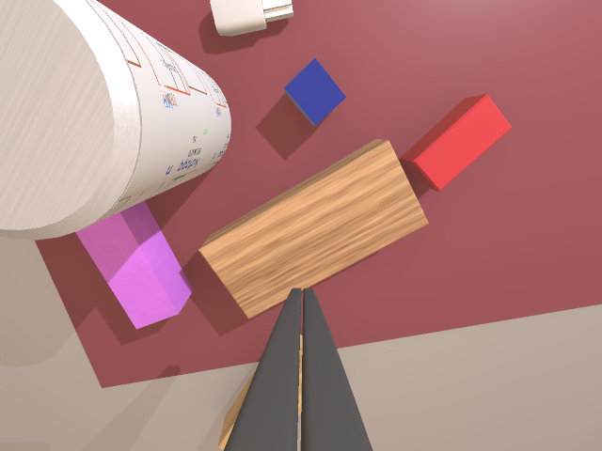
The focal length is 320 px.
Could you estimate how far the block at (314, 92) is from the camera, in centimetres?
16.5 centimetres
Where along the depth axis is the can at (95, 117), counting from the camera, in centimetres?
7.2 centimetres
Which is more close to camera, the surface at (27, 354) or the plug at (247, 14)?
the plug at (247, 14)
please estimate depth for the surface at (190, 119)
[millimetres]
112 millimetres
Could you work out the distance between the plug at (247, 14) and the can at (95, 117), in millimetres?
124 millimetres
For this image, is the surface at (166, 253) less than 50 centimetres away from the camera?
yes
